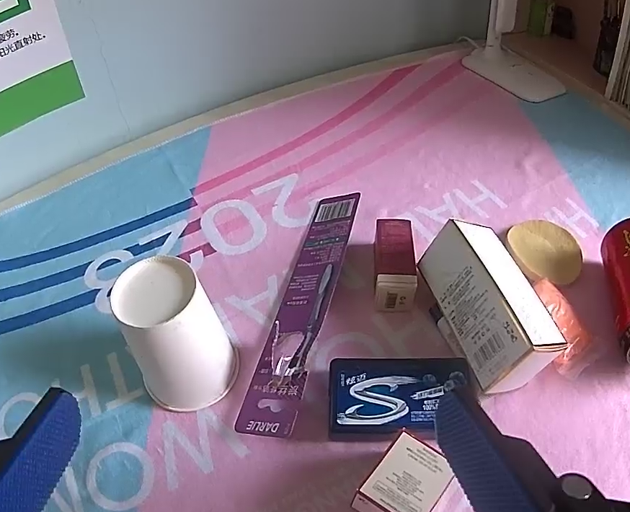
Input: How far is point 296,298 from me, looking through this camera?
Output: Roughly 32.6 cm from the viewpoint.
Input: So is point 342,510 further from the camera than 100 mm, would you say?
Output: Yes.
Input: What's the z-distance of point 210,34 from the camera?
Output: Maybe 49.4 cm.
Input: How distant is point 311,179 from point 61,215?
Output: Just about 26.7 cm.
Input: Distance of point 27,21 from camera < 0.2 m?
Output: No.
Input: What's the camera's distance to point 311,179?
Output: It's roughly 43.6 cm from the lens.
